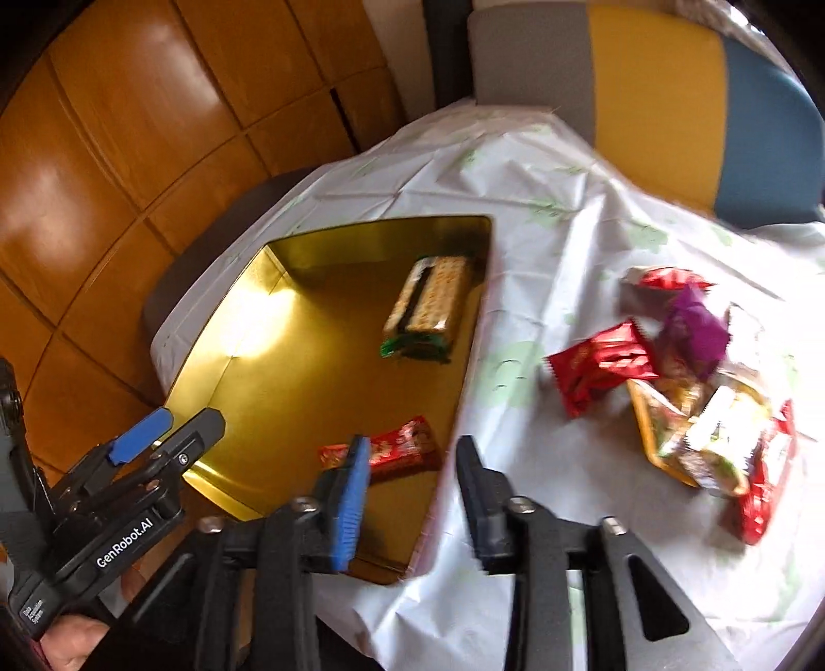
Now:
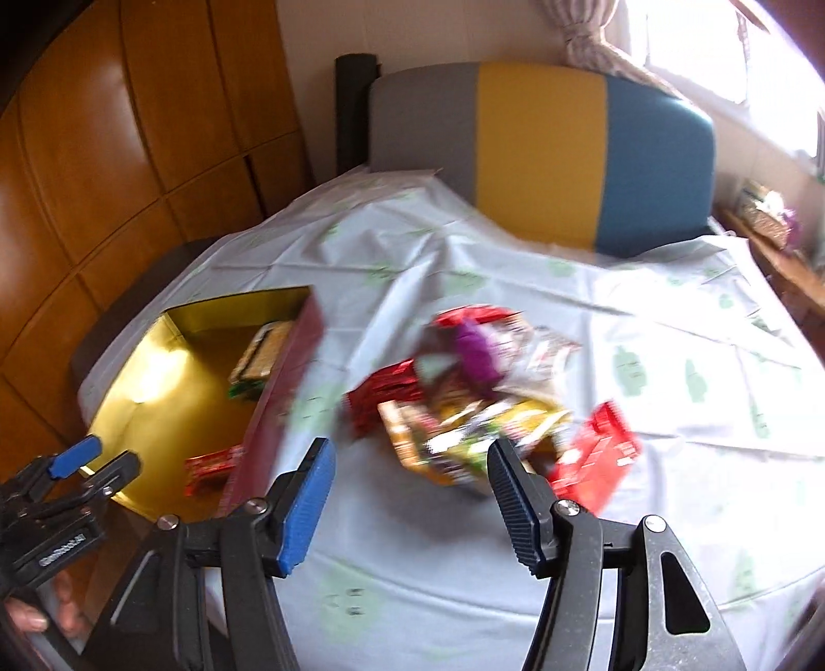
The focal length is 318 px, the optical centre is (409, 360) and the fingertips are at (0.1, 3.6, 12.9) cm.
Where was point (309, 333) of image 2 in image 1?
[492, 275]
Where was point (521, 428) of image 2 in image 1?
[750, 423]
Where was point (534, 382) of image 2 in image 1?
[749, 370]
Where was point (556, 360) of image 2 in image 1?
[758, 346]
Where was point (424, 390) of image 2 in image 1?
[653, 365]
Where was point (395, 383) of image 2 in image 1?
[624, 353]
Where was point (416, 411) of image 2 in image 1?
[653, 391]
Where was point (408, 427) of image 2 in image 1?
[649, 412]
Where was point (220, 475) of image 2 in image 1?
[386, 468]
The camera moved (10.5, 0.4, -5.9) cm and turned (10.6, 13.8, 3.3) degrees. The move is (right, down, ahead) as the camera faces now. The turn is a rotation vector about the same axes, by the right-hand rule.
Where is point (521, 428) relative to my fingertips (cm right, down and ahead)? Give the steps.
In image 1: (750, 423)
Lens distortion: too large to triangulate
Depth ≈ 20.3 cm
Right of the camera ≈ 7.5 cm
Down from the camera ≈ 4.5 cm
From the fingertips = (right, down, depth) - fingertips = (7.5, 4.5, 20.3) - (0.1, 3.6, 12.9) = (7.4, 0.9, 7.4) cm
Between the fingers? no
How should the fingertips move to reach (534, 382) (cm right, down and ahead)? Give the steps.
In image 1: (749, 370)
Lens distortion: too large to triangulate
Depth ≈ 23.1 cm
Right of the camera ≈ 9.6 cm
Down from the camera ≈ 1.7 cm
From the fingertips = (right, down, depth) - fingertips = (9.6, 1.7, 23.1) - (0.1, 3.6, 12.9) = (9.5, -1.9, 10.2) cm
Between the fingers? no
